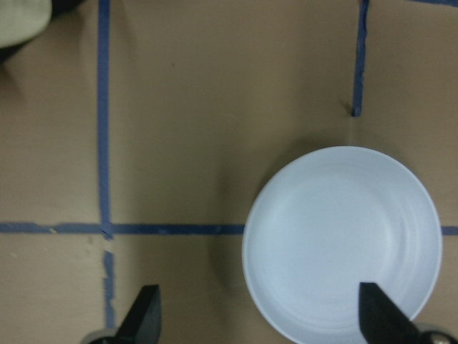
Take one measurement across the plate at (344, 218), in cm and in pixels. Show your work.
True size ~ 19.8 cm
Edge pixels: (242, 245), (441, 245)
Size in pixels = 441 - 242 = 199 px
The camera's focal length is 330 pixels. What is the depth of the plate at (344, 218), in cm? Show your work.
Depth = focal length * true size / size in pixels = 330 * 19.8 / 199 = 32.8 cm
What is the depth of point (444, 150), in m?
0.352
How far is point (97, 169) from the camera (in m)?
0.311
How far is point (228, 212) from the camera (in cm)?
32.9
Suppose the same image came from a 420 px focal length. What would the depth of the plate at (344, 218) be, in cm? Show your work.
Depth = focal length * true size / size in pixels = 420 * 19.8 / 199 = 41.8 cm
